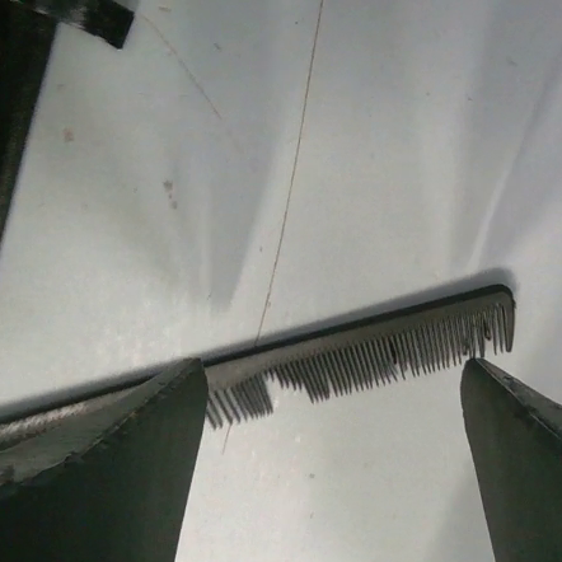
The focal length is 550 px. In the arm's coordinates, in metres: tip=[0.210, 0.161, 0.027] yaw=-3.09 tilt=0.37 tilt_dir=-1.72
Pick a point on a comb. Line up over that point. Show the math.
Comb: pixel (336, 361)
Spot straight below the gripper: (328, 329)
Error right in the picture ≈ 0.003 m
Error up in the picture ≈ -0.012 m
Picture right, in the arm's axes = (cos(yaw), sin(yaw)) = (cos(-3.09), sin(-3.09)) = (-0.999, -0.052)
Picture up, in the arm's axes = (-sin(yaw), cos(yaw)) = (0.052, -0.999)
Move = error right · picture right + error up · picture up = 0.003 · (-0.999, -0.052) + (-0.012) · (0.052, -0.999) = (-0.004, 0.012) m
Goal = tip + move = (0.210, 0.161) + (-0.004, 0.012) = (0.206, 0.173) m
Length of the move = √((-0.004)² + 0.012²) = 0.013 m
Lined up before the move (within 0.02 m)? 0.013 < 0.02, so yes
